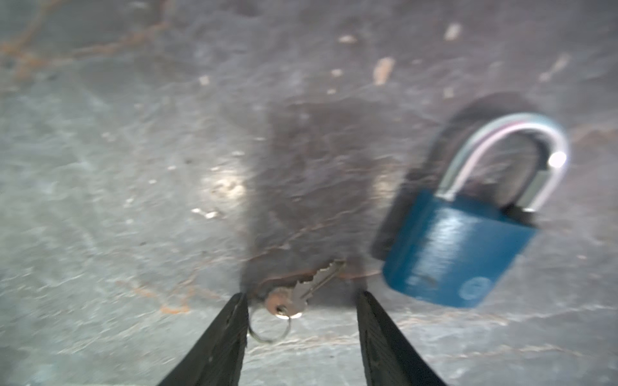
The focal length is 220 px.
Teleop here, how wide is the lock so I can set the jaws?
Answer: 3.3 centimeters
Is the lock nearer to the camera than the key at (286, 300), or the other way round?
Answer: The lock
